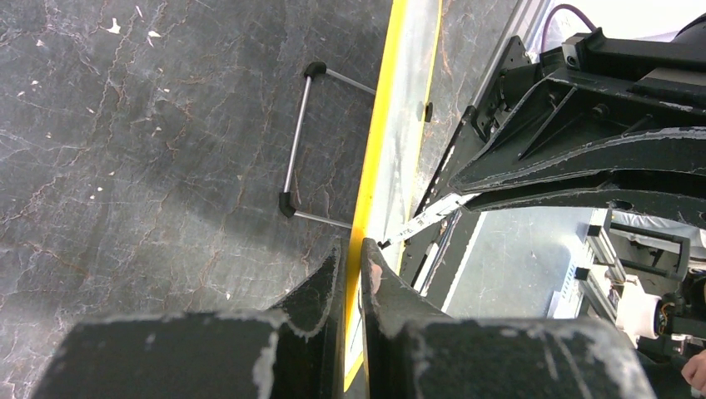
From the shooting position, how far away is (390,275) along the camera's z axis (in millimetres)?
102

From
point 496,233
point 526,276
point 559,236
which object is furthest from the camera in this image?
point 559,236

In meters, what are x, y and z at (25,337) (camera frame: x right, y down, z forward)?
(-0.220, 0.090, 0.236)

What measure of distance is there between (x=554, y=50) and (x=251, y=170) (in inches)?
17.28

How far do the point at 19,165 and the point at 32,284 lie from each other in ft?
0.259

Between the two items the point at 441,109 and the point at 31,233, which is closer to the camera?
the point at 31,233

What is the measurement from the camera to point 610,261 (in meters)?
0.869

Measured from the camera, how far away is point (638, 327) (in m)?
0.865

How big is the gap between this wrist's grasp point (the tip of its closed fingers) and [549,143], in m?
0.117

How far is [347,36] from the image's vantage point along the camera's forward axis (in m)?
0.390

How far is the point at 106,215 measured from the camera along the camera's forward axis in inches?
10.27

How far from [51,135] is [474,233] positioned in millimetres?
502

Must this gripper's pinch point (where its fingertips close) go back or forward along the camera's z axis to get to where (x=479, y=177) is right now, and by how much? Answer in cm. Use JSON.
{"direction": "forward", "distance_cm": 4.7}

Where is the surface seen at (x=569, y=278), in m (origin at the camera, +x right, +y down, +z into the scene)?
(0.456, 0.169, 0.771)

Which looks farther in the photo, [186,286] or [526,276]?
[526,276]

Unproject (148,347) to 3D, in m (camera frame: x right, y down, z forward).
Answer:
(-0.019, 0.013, 0.033)

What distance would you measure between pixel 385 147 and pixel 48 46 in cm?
24.5

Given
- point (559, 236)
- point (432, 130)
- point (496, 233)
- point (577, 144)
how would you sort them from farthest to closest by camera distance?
1. point (559, 236)
2. point (496, 233)
3. point (432, 130)
4. point (577, 144)

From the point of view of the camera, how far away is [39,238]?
0.783ft

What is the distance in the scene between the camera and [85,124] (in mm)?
251

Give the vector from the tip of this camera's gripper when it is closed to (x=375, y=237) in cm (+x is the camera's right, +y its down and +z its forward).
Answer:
(1.0, -0.1, 2.8)

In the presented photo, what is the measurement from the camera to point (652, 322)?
0.854 meters

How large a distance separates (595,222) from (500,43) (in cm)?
53.2

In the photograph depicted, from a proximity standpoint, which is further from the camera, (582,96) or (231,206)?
(231,206)

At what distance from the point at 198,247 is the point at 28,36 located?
181 millimetres

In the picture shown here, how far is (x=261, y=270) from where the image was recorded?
0.338m

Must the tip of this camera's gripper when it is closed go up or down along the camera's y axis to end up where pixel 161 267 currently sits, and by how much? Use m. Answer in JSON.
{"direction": "down", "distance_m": 0.035}
